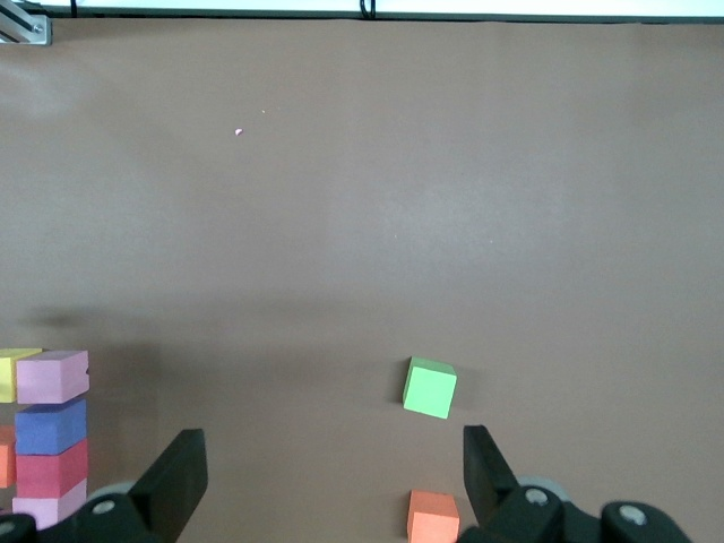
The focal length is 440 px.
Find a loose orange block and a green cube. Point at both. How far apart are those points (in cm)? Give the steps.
Loose orange block: pixel (432, 517), depth: about 59.4 cm
Green cube: pixel (430, 388), depth: about 58.4 cm
Difference in the image plane: about 18.0 cm
Depth difference = 59.4 - 58.4 = 1.0 cm
Straight-line distance = sqrt(difference in the image plane^2 + depth difference^2) = sqrt(18.0^2 + 1.0^2) = 18.0 cm
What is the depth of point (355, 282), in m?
0.633
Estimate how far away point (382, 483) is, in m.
0.648
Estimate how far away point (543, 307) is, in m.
0.629
